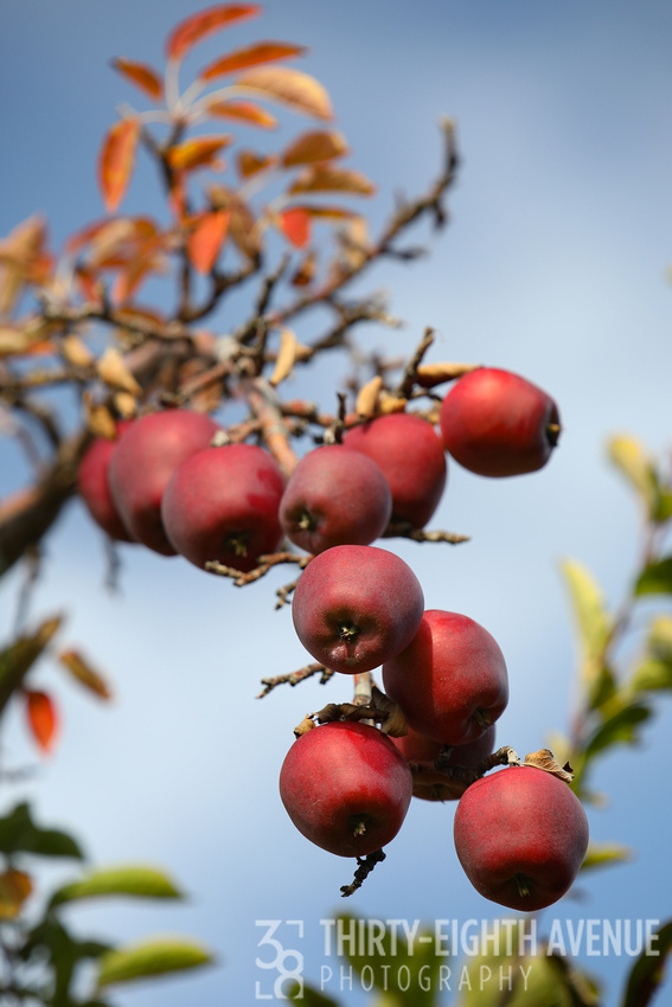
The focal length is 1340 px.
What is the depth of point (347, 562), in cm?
52.0
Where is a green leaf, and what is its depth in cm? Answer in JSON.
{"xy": [119, 885], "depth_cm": 90.1}
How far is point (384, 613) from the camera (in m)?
0.509
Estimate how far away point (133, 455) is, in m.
0.681
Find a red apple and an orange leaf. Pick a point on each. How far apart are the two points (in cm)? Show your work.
Red apple: at (154, 468), depth ≈ 66.9 cm
Orange leaf: at (250, 57), depth ≈ 96.1 cm
Difference across the image ≈ 30.5 cm
Depth difference = 96.1 − 66.9 = 29.2 cm
Straight-line distance = √(difference across the image² + depth difference²) = √(30.5² + 29.2²) = 42.2 cm
